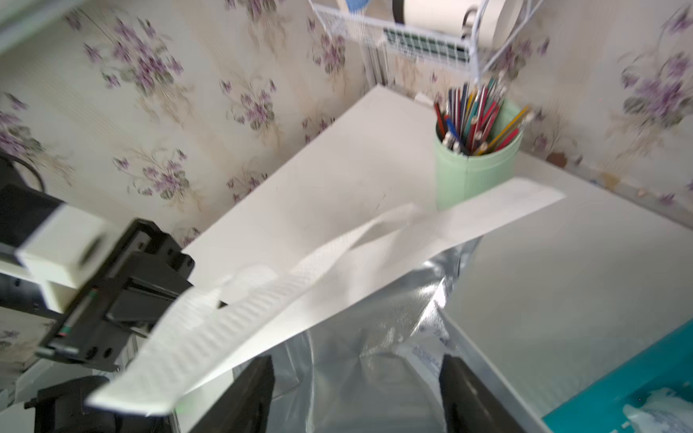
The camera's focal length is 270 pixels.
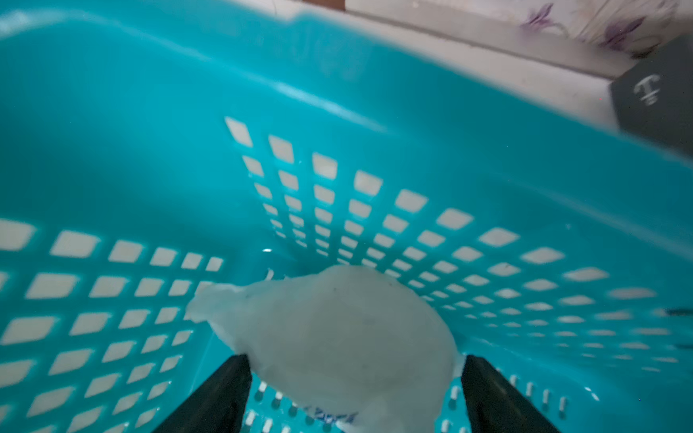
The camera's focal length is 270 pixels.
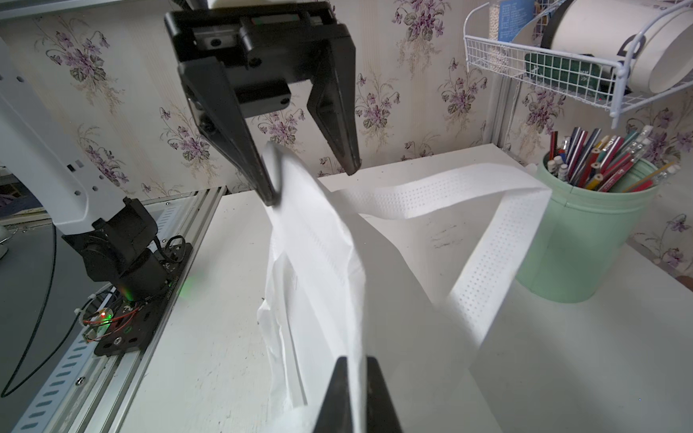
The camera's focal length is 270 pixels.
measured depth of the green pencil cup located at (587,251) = 28.7 cm.
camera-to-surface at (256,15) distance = 15.4 cm.
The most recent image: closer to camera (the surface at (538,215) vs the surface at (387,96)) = The surface at (538,215).
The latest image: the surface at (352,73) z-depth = 18.0 cm.
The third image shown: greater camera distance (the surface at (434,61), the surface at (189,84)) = The surface at (434,61).
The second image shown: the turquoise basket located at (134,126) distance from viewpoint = 6.1 cm.
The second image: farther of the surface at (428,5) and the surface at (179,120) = The surface at (428,5).
